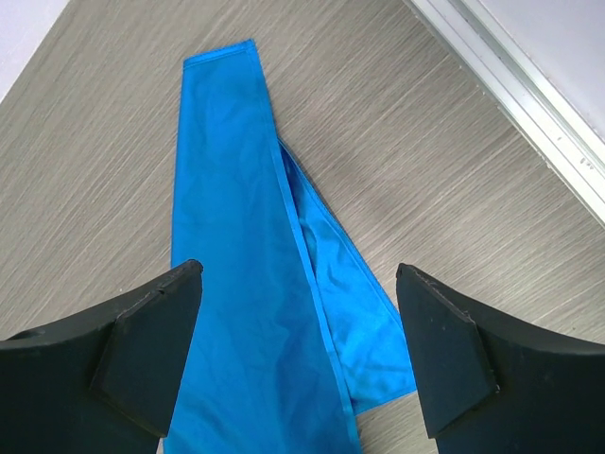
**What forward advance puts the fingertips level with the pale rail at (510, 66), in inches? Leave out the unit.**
8.8

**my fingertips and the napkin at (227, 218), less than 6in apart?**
no

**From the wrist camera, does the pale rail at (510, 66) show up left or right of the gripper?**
right

